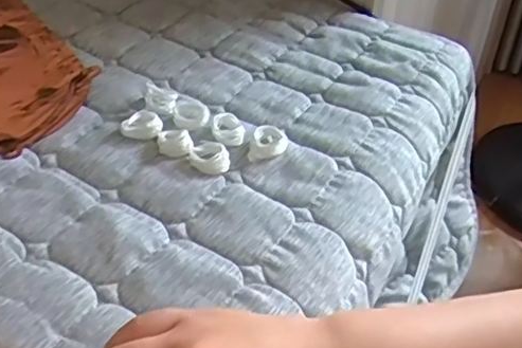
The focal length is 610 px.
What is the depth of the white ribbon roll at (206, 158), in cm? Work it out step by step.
Endpoints: (187, 158), (229, 158)
True span ≈ 3.3 cm
Span in pixels = 229 - 187 = 42 px
Depth = focal length * true span / span in pixels = 610 * 3.3 / 42 = 47.9 cm
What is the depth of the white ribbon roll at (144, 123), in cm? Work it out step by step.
Endpoints: (119, 125), (163, 125)
True span ≈ 3.6 cm
Span in pixels = 163 - 119 = 44 px
Depth = focal length * true span / span in pixels = 610 * 3.6 / 44 = 49.9 cm
